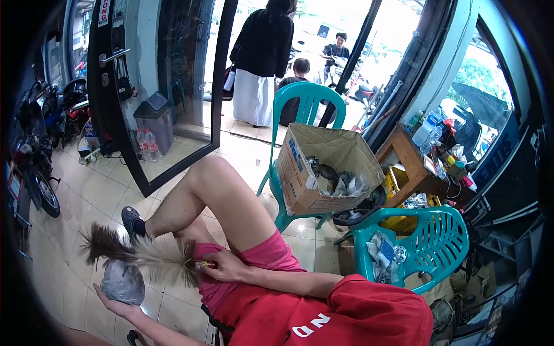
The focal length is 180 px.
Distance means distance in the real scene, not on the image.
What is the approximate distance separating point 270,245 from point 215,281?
201 mm

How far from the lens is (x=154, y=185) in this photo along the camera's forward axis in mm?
1087

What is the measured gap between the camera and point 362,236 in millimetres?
910

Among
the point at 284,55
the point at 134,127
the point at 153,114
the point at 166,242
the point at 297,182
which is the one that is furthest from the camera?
the point at 284,55

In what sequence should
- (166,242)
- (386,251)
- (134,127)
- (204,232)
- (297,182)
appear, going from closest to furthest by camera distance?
(166,242), (204,232), (297,182), (386,251), (134,127)

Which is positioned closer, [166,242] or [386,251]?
[166,242]

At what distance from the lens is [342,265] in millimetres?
1125

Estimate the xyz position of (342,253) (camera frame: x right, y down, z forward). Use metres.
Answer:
(0.478, 0.643, 1.196)

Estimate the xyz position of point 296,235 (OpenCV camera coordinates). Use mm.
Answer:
(118, 506, 1296)

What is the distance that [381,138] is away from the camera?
4.624ft

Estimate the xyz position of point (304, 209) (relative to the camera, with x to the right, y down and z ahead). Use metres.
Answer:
(0.103, 0.170, 0.748)

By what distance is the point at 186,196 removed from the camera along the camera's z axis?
0.44m

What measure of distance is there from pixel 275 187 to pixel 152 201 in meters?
0.93

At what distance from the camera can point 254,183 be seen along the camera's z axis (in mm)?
1431

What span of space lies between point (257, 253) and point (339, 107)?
0.81m

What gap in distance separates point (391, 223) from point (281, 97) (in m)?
1.46

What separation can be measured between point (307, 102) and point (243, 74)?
1.10m

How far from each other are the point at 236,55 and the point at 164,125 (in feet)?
3.42

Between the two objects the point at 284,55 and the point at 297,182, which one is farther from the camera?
the point at 284,55

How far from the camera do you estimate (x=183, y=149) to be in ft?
4.81

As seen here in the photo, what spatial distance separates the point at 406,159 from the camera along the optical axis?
3.383 feet

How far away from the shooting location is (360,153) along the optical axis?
0.86 meters

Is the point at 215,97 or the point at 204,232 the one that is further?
the point at 215,97
